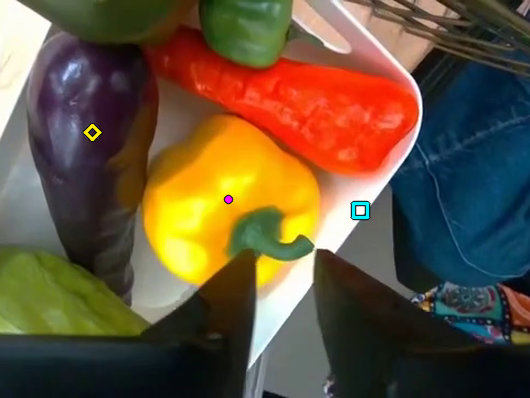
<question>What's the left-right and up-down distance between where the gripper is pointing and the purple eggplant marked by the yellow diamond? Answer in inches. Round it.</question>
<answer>2 inches to the left; 1 inch up.</answer>
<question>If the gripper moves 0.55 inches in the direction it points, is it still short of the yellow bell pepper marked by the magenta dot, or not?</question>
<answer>Yep.</answer>
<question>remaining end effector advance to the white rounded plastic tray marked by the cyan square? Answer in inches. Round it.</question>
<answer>Approx. 2 inches.</answer>
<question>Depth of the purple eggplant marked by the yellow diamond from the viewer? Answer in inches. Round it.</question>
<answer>Approx. 5 inches.</answer>
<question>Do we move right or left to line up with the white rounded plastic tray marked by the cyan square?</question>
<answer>Right.</answer>
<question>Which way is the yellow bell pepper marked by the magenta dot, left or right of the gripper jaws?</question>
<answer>Left.</answer>
